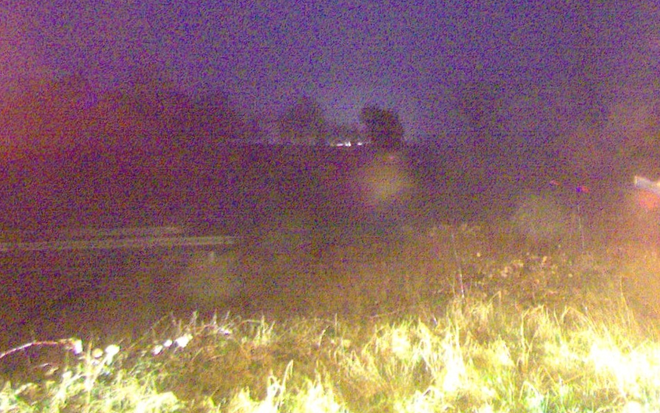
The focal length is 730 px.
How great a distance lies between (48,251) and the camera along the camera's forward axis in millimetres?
29737

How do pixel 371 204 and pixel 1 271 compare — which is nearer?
pixel 1 271

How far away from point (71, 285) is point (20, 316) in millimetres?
2018

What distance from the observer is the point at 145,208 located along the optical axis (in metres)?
65.0

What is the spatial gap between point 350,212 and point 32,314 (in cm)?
2819

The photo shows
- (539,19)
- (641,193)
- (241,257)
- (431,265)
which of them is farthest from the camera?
(641,193)

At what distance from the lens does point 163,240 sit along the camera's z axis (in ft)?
96.8

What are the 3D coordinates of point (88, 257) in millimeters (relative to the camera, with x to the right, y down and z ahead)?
(-8949, 1765, 29686)

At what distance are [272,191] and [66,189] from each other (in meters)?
20.6

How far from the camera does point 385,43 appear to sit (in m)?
2.13

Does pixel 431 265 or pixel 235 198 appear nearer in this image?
pixel 431 265

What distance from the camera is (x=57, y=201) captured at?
68.8 m

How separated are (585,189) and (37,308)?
61.8 meters

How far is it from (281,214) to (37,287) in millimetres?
23755

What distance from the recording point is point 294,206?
58.9 meters

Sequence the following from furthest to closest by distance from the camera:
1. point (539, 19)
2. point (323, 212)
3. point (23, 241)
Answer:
point (323, 212), point (23, 241), point (539, 19)

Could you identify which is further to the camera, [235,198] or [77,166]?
[77,166]

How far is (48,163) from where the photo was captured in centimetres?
8346

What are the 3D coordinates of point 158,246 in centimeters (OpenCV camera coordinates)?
(-633, 141, 2935)

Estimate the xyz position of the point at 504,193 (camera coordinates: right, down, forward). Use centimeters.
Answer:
(1783, -125, 7297)

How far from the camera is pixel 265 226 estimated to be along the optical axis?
4279cm

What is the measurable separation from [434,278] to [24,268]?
849 inches

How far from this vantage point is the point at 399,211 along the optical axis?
5435 cm
